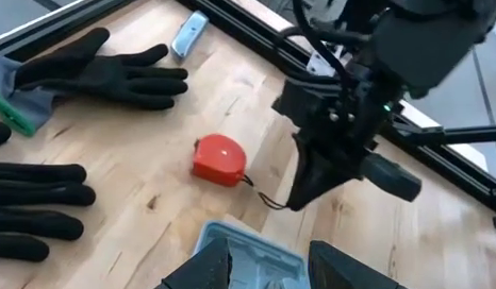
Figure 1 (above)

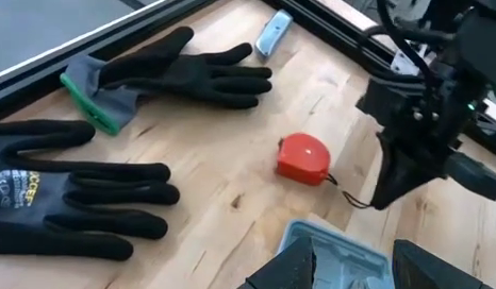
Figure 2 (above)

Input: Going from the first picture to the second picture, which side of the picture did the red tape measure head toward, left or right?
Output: right
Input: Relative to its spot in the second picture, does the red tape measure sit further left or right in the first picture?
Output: left
